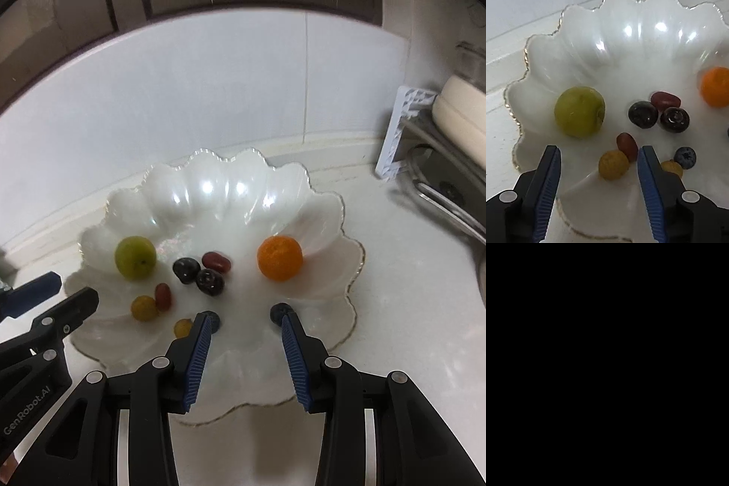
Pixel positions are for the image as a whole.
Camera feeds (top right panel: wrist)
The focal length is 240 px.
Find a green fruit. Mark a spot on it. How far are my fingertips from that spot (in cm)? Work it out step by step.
Where the fingertips would meet: at (598, 153), depth ~ 13.1 cm
Green fruit: at (578, 111), depth ~ 20.9 cm
Ahead = object depth - fingertip depth = 20.9 - 13.1 = 7.8 cm
Right of the fingertips ~ -1.7 cm
Down from the fingertips ~ -1.7 cm
Straight-line distance = sqrt(ahead**2 + right**2 + down**2) = sqrt(7.8**2 + (-1.7)**2 + (-1.7)**2) = 8.2 cm
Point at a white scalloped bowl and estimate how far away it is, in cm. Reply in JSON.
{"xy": [640, 37], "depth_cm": 29.1}
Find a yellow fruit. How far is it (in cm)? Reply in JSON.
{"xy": [614, 165], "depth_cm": 20.6}
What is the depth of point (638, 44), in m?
0.293
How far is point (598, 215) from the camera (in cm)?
16.1
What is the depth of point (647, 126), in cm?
23.2
